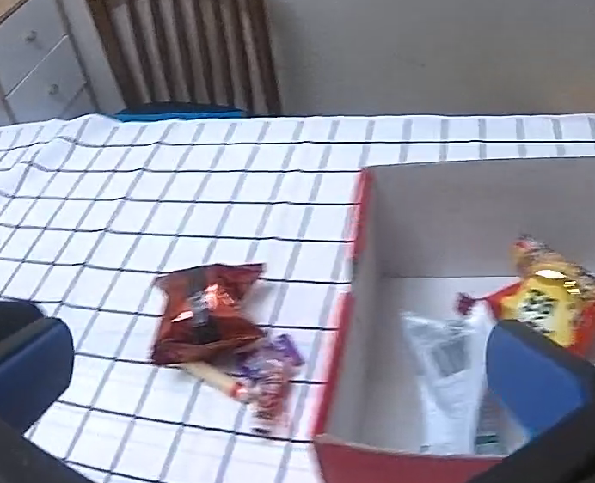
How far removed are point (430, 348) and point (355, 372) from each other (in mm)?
45

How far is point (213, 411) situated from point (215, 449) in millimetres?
31

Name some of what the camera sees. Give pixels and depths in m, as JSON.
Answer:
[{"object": "wooden chair", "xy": [181, 29], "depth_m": 1.301}]

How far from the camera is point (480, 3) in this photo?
1196 mm

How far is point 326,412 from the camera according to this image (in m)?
0.296

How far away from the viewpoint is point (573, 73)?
1262 millimetres

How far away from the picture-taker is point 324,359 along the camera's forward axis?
0.446 metres

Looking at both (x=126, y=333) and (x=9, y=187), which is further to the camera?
(x=9, y=187)

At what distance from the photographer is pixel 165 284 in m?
0.464

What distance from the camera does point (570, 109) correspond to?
132.1cm

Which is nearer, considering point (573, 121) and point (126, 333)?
point (126, 333)

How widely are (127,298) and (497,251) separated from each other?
0.978 feet

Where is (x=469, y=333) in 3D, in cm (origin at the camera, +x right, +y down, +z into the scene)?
(9.7, 5.4, 35.3)

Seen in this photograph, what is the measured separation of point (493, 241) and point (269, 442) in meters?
0.209

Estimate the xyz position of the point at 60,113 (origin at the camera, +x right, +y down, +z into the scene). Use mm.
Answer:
(-529, -278, 1341)

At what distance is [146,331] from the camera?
1.612 ft

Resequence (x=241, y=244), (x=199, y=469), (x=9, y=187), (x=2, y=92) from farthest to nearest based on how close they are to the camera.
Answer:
(x=2, y=92) > (x=9, y=187) > (x=241, y=244) > (x=199, y=469)

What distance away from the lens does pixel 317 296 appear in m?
0.492
